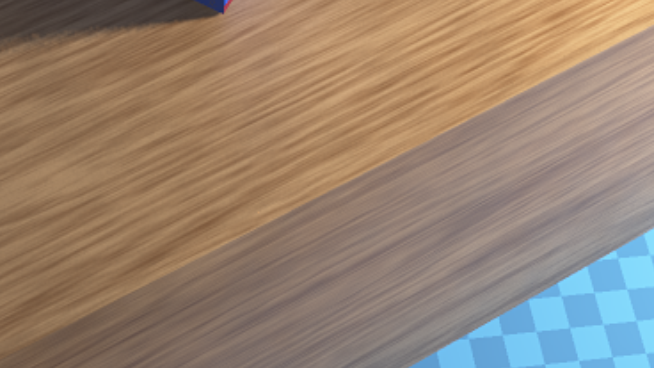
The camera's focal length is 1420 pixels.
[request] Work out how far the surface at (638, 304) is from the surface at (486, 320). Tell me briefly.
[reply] ~7.4 cm
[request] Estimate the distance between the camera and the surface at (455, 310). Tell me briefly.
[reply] I'd estimate 59.5 cm.
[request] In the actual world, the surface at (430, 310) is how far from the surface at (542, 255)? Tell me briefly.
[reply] The distance is about 6.1 cm.
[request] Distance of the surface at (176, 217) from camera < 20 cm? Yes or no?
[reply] No.
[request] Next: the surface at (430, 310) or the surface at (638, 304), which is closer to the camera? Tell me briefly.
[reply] The surface at (430, 310) sits closer.
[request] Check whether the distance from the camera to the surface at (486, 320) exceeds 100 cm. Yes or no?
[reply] No.
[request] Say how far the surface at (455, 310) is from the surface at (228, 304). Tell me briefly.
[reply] My estimate is 19.1 cm.
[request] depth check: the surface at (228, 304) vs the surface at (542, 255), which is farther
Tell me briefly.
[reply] Probably the surface at (542, 255).
